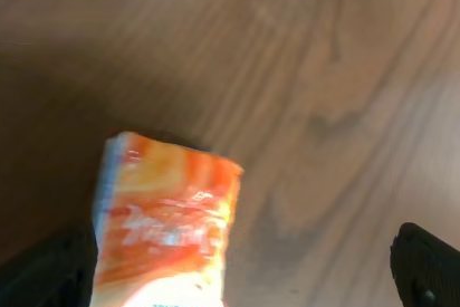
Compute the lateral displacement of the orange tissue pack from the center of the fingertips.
left by 3.0 centimeters

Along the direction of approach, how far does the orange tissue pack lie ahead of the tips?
roughly 4.0 centimeters

